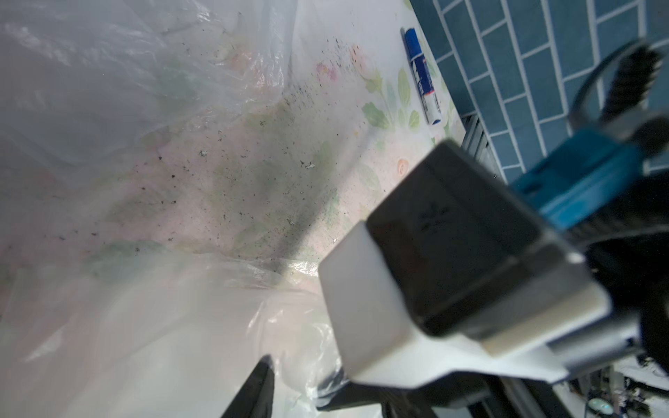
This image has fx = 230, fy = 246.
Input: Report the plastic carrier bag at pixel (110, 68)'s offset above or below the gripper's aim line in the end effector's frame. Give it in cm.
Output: 10.3 centimetres up
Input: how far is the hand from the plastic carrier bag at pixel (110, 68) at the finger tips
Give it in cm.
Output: 20.4 centimetres
